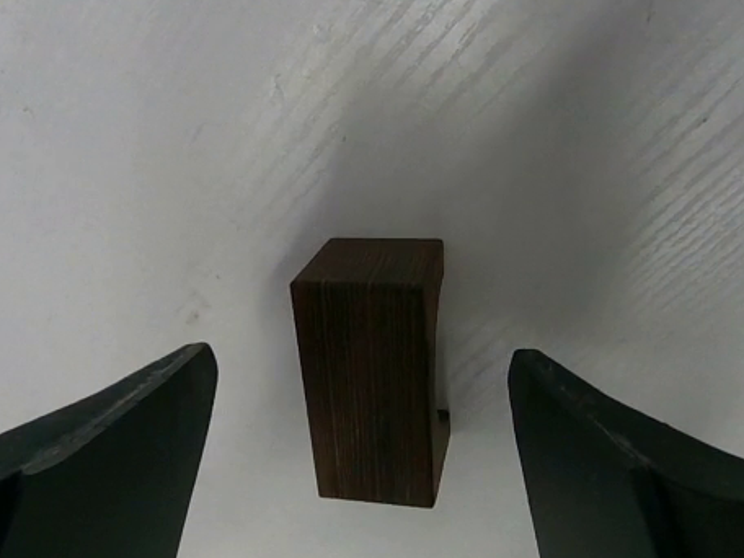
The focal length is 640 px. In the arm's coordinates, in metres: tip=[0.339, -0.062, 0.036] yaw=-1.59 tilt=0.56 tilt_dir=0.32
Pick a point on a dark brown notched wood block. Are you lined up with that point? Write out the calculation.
Dark brown notched wood block: pixel (364, 296)
Going straight down, the gripper lands at: (361, 361)
Offset right in the image ≈ 0.003 m
Offset up in the image ≈ 0.020 m
Image right, in the arm's axes = (cos(yaw), sin(yaw)) = (cos(-1.59), sin(-1.59)) = (-0.019, -1.000)
Image up, in the arm's axes = (-sin(yaw), cos(yaw)) = (1.000, -0.019)
Move = offset right × image right + offset up × image up = 0.003 × (-0.019, -1.000) + 0.020 × (1.000, -0.019) = (0.020, -0.003) m
Goal = tip + move = (0.339, -0.062) + (0.020, -0.003) = (0.359, -0.065) m
Length of the move = √(0.020² + (-0.003)²) = 0.02022 m
Lined up (within 0.02 m)? 0.02022 ≥ 0.02, so no
